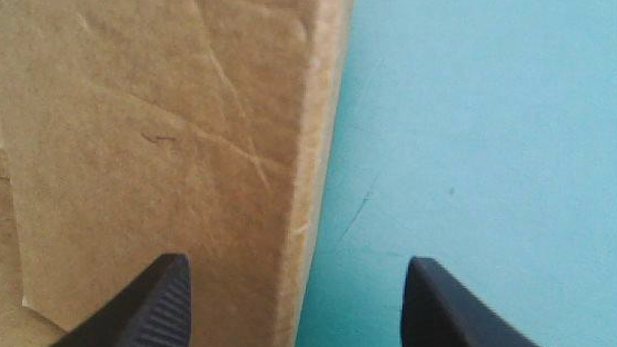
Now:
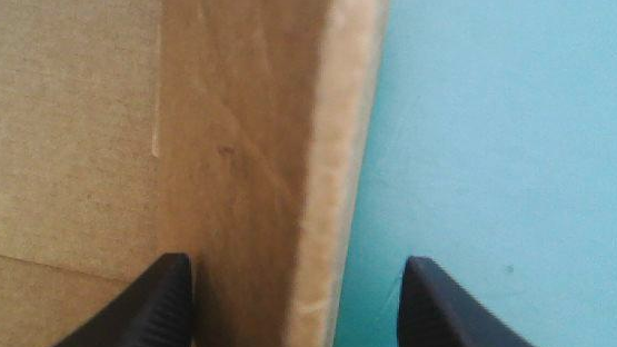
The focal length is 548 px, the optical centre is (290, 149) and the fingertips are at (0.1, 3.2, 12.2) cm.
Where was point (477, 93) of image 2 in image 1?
[429, 57]
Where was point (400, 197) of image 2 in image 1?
[366, 137]
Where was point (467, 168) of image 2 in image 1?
[420, 114]
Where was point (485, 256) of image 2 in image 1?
[433, 181]
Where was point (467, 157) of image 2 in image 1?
[420, 106]
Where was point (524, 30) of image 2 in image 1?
[466, 9]
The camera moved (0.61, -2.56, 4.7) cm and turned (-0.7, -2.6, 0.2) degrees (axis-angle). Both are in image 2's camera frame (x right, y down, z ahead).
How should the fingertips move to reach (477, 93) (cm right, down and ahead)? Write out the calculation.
Match in image 1: (429, 57)
Lens distortion: small
With the camera's turn undone = (429, 57) rotated by (0.7, 2.6, -0.2) degrees = (456, 48)
Shift in y = 48 - 93 = -45 px
Pixels from centre = 48 - 149 = -101 px
Depth = (focal length * move down - pixels from centre * move ahead) / shift = (548 * (-2.56) - (-101) * 4.7) / (-45) = (-1402.88 - (-474.7)) / (-45) = -928.18 / (-45) = 20.6 cm
Right of the camera = (x - centre x) * depth / focal length = (477 - 290) * 20.6 / 548 = 7.0 cm
Down from the camera = (y - centre y) * depth / focal length = (93 - 149) * 20.6 / 548 = -2.1 cm
Offset = (right, down, depth) - fingertips = (7.0, -2.1, 20.6) - (0.1, 3.2, 12.2) = (6.9, -5.3, 8.4) cm
Between the fingers? no
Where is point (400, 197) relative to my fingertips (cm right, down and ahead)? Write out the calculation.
Match in image 1: (366, 137)
Lens distortion: small
With the camera's turn undone = (366, 137) rotated by (0.7, 2.6, -0.2) degrees = (392, 130)
Shift in y = 130 - 197 = -67 px
Pixels from centre = 130 - 149 = -19 px
Depth = (focal length * move down - pixels from centre * move ahead) / shift = (548 * (-2.56) - (-19) * 4.7) / (-67) = (-1402.88 - (-89.3)) / (-67) = -1313.58 / (-67) = 19.6 cm
Right of the camera = (x - centre x) * depth / focal length = (400 - 290) * 19.6 / 548 = 3.9 cm
Down from the camera = (y - centre y) * depth / focal length = (197 - 149) * 19.6 / 548 = 1.7 cm
Offset = (right, down, depth) - fingertips = (3.9, 1.7, 19.6) - (0.1, 3.2, 12.2) = (3.8, -1.5, 7.4) cm
Between the fingers? no
